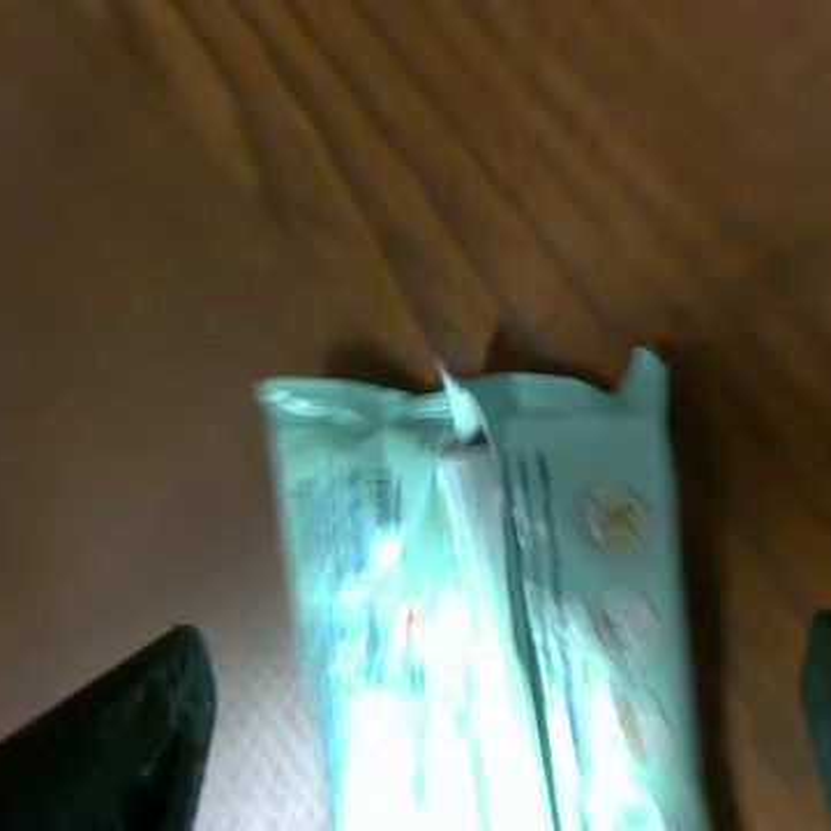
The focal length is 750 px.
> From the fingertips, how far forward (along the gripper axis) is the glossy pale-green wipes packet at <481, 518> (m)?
~0.05 meters
